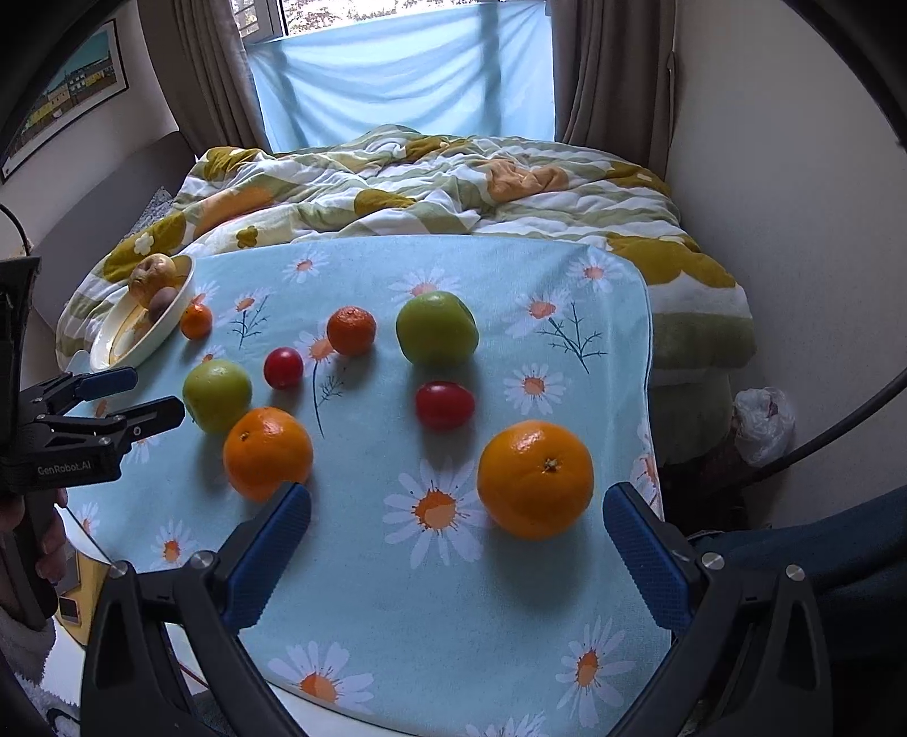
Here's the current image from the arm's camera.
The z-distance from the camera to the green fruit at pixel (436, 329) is 205 millimetres.
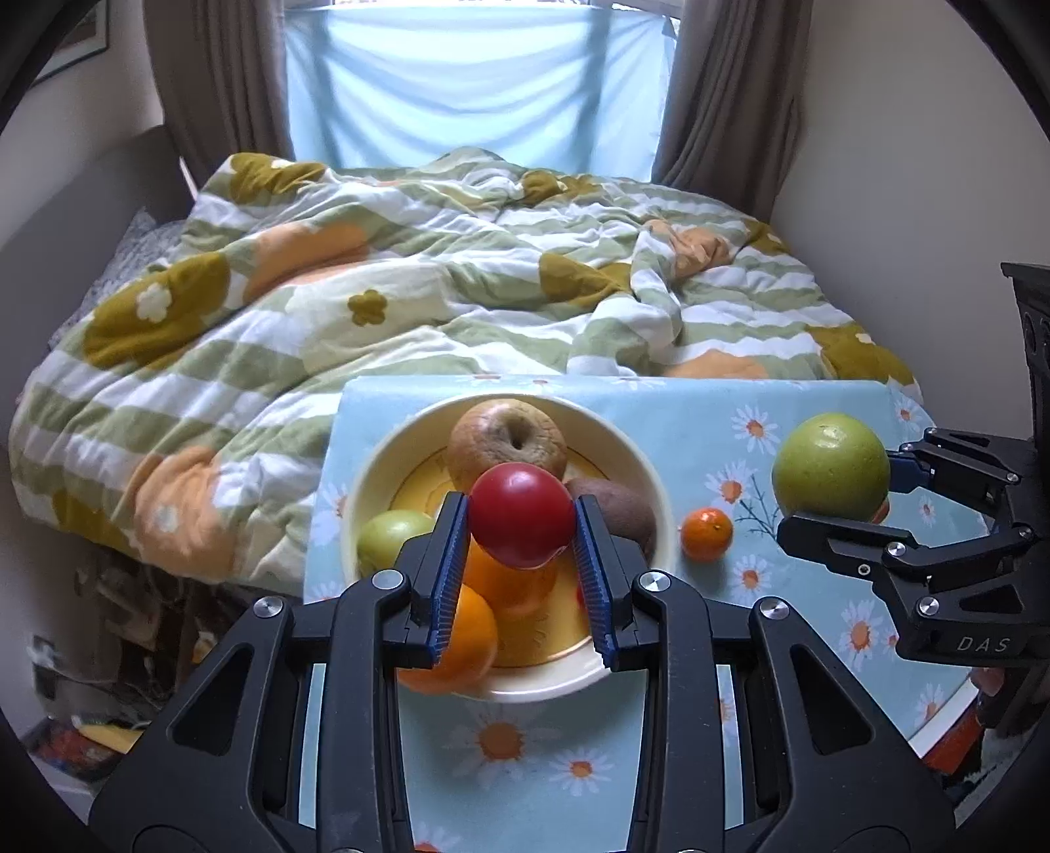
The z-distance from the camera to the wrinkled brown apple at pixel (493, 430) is 223 millimetres.
